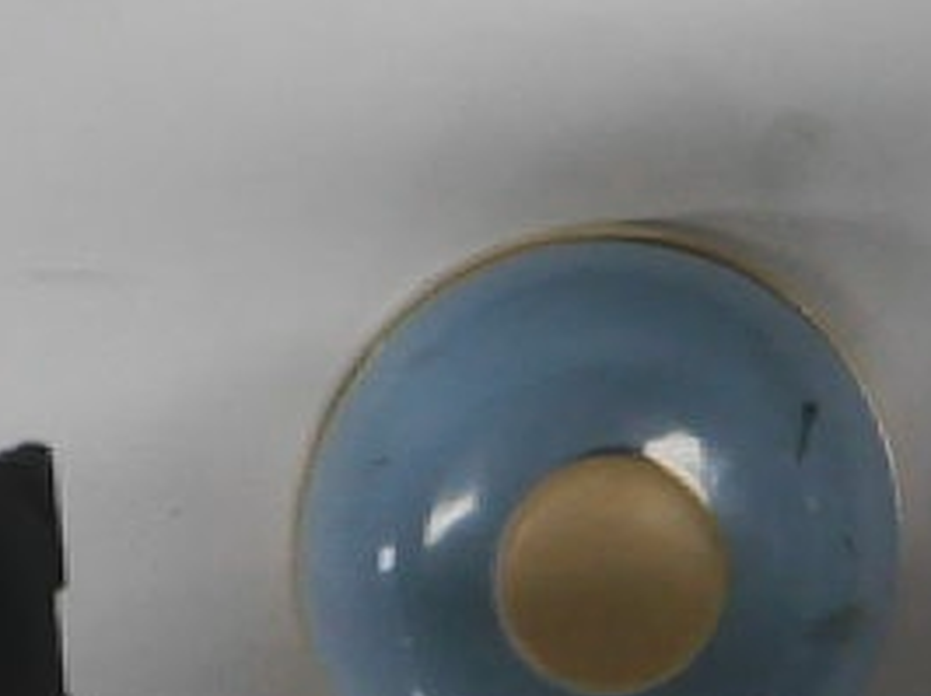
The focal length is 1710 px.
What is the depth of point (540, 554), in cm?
15.2
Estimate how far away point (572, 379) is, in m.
0.16
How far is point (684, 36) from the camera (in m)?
0.20
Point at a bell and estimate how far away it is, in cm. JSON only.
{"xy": [596, 536], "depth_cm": 15.2}
